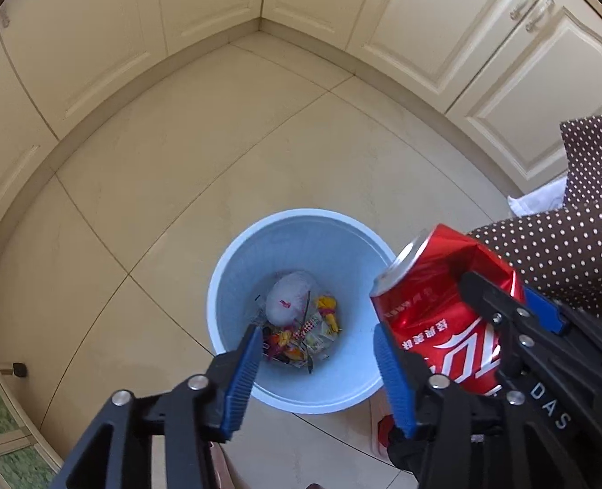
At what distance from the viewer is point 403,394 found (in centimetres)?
7.0

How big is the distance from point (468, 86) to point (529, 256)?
67.7 centimetres

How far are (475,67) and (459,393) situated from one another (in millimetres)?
850

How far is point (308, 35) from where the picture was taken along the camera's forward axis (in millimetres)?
800

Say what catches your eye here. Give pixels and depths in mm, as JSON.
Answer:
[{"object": "knotted bag", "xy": [288, 297], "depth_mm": 488}]

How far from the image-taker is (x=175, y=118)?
26.08 inches

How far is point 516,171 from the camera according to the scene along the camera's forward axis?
2.175ft

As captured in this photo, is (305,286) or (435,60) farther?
(435,60)

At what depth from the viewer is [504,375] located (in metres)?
0.072

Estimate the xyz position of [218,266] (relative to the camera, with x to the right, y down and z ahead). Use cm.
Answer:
(-9.3, 2.4, 29.4)

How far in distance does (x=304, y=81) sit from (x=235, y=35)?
0.392 m

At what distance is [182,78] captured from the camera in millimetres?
721

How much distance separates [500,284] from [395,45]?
0.855 meters

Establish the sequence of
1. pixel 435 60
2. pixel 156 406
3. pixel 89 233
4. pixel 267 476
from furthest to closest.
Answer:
1. pixel 435 60
2. pixel 89 233
3. pixel 267 476
4. pixel 156 406

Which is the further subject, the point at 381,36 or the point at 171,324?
the point at 381,36

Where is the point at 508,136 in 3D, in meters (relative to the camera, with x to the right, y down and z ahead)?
(0.638, -0.352, 0.610)

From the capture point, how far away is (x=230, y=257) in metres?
0.298

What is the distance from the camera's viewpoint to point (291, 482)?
1.361 feet
